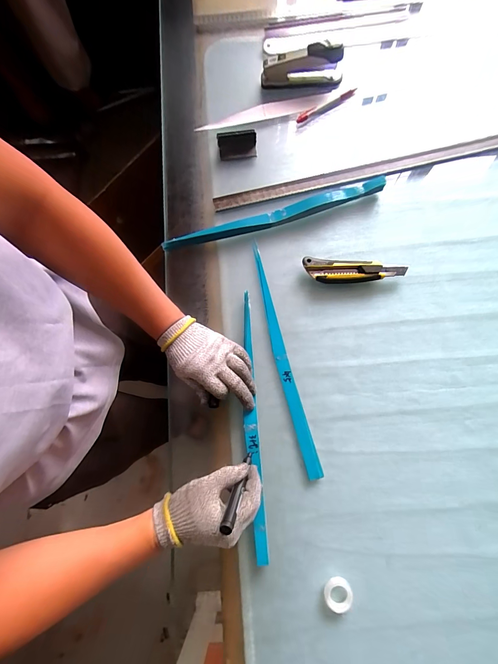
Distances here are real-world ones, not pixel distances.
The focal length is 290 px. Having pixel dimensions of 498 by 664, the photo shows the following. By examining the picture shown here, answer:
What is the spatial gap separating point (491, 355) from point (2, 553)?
678 mm

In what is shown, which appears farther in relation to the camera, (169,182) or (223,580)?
(169,182)

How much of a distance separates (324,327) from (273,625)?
1.408 feet

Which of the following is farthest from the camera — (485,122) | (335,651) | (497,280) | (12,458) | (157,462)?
(157,462)

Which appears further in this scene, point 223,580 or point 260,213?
point 260,213

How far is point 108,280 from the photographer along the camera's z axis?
36.4 cm

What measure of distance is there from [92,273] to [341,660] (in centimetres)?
59.7

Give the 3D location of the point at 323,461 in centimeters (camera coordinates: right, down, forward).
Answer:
(11.3, 19.7, 43.1)

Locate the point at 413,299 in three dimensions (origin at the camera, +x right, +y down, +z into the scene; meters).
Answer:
(0.270, -0.052, 0.475)

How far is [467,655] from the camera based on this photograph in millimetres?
363

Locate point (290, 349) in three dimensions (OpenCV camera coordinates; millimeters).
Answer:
(68, 29, 472)

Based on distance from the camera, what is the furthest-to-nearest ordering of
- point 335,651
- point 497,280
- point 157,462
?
1. point 157,462
2. point 497,280
3. point 335,651

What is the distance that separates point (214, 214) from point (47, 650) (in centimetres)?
157.0

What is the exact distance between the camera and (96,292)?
0.38 metres

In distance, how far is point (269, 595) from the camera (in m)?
0.39

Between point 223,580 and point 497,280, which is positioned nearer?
point 223,580

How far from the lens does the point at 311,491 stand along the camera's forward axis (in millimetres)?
419

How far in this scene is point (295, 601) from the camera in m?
0.39

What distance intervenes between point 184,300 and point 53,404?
25.0cm

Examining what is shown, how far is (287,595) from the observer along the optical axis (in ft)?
1.28

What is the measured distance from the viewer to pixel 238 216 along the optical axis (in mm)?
501

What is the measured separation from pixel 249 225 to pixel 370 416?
36.3 centimetres

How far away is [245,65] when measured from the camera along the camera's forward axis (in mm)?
574
